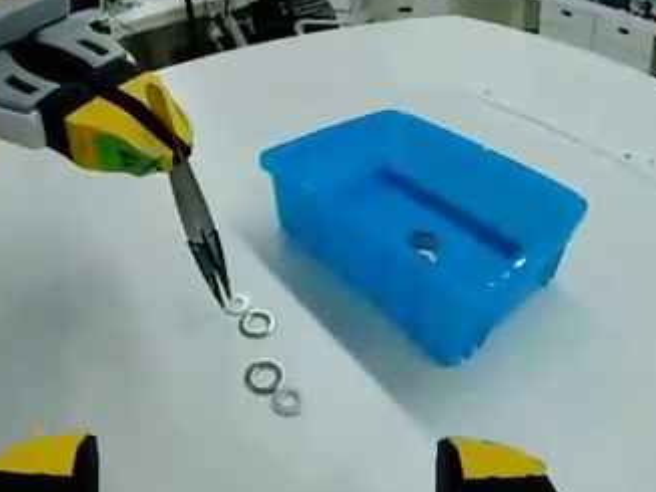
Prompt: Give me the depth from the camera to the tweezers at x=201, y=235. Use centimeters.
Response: Depth: 18.2 centimeters.

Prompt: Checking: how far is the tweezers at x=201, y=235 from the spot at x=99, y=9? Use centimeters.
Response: The distance is about 74.6 centimeters.

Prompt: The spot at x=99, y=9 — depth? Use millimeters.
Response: Somewhere near 638 millimeters.

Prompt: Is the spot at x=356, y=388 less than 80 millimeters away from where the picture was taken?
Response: no

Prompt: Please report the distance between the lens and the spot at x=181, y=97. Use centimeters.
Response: Maybe 53.6 centimeters.

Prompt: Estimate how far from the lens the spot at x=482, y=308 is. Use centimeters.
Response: I'd estimate 16.0 centimeters.

